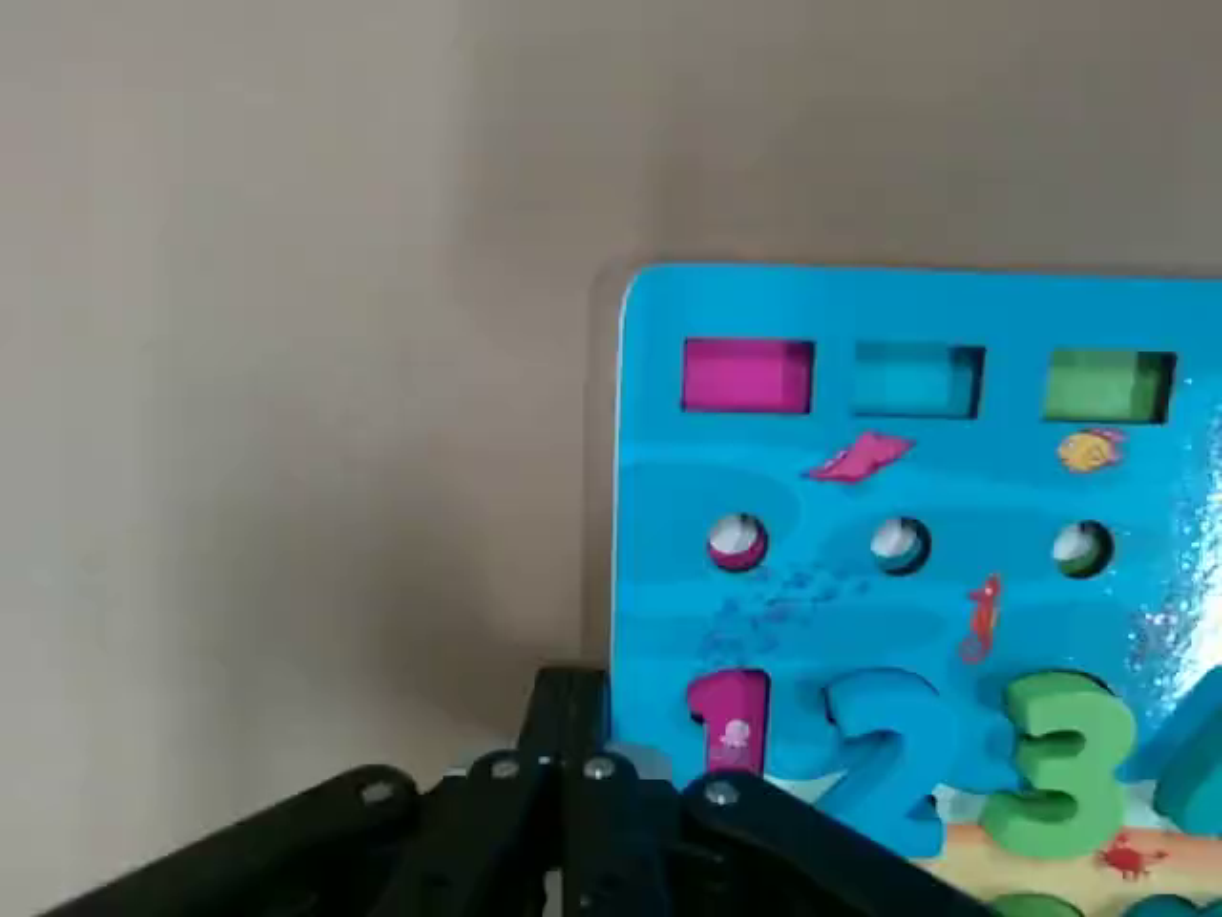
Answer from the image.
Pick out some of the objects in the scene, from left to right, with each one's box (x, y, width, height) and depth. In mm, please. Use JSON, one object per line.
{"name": "blue puzzle board", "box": [613, 264, 609, 529], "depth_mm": 137}
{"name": "magenta number one", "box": [687, 669, 82, 105], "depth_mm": 142}
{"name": "blue number two", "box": [817, 671, 142, 187], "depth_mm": 139}
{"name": "blue puzzle piece", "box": [853, 342, 130, 76], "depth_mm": 134}
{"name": "green number three", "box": [981, 672, 155, 186], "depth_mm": 140}
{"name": "green puzzle piece", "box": [1044, 350, 126, 74], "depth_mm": 135}

